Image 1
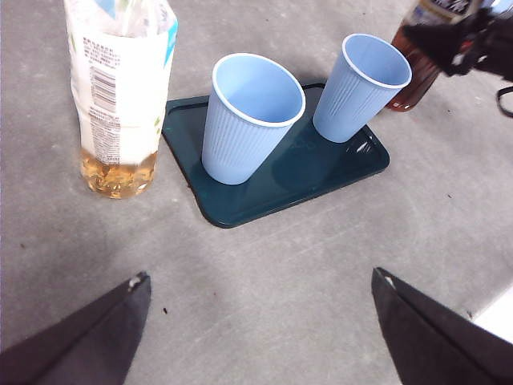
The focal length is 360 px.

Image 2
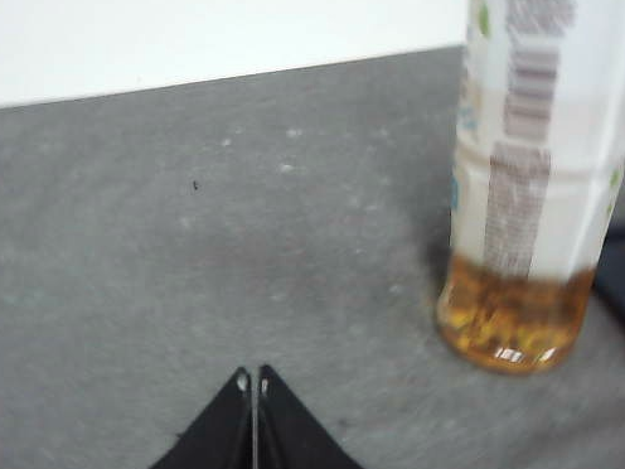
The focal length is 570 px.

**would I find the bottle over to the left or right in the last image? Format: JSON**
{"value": "right"}

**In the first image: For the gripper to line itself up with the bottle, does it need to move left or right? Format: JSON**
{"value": "left"}

